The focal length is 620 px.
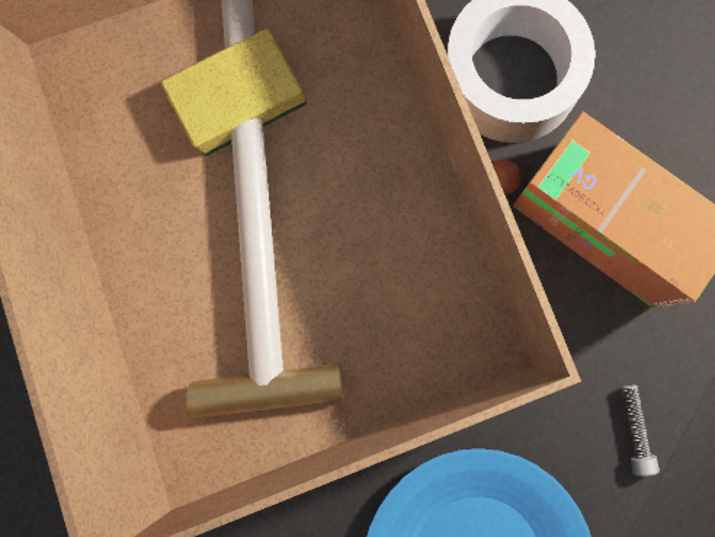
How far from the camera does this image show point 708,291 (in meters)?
0.46

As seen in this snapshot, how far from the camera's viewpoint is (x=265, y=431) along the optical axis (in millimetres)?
481

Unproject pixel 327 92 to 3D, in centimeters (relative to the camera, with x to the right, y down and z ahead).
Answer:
(-2.3, -14.4, 50.6)

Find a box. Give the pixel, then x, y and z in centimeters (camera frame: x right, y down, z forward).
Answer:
(628,216), at (18.3, -3.5, 39.8)

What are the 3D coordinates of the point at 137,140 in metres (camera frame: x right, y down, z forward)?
(-0.176, -0.104, 0.516)

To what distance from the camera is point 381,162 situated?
495 millimetres

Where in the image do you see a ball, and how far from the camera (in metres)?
(507, 175), 0.459 metres

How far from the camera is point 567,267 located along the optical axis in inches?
18.67

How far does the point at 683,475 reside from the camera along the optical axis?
1066 mm

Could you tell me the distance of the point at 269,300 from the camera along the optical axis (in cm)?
46.9

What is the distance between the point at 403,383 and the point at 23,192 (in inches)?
11.70

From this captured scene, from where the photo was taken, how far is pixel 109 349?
48.0 cm

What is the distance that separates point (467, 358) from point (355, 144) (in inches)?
7.57

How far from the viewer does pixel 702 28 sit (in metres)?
0.48
